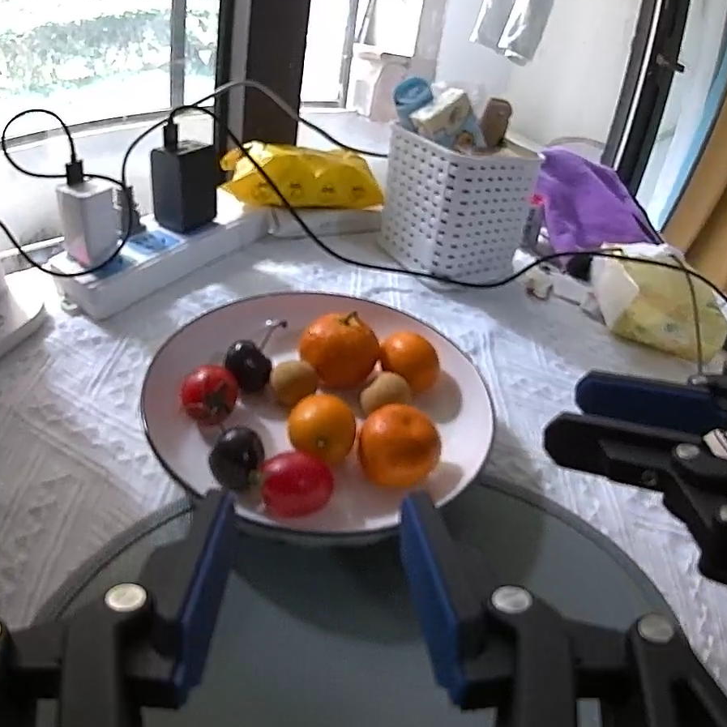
Operator: How wide must the gripper open to fit around the tomato seen at (297, 482)? Use centimeters.
Robot: 3.0
Operator: Which is nearer to the camera, would you say: the white basket seen at (454, 219) or the white plate seen at (215, 329)?
Robot: white plate
Operator: What is the distance between the camera and the kiwi seen at (387, 387)? Use centimeters.
Robot: 25.0
